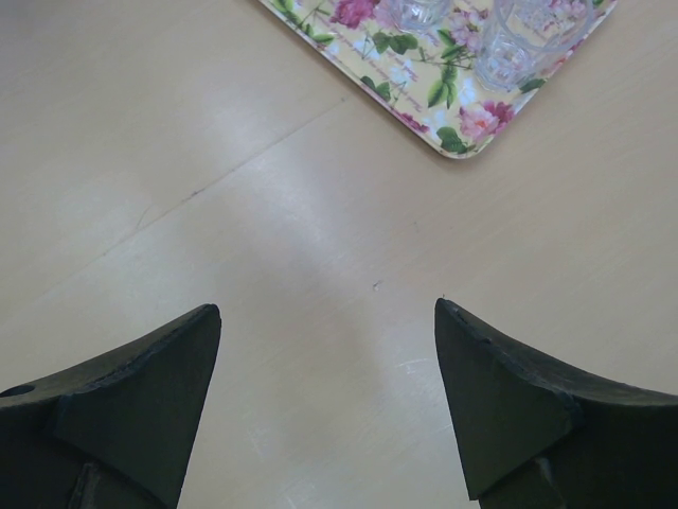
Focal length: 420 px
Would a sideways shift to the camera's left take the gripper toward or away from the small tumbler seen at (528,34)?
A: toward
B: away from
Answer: B
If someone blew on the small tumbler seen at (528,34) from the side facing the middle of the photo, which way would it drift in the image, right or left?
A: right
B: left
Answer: A
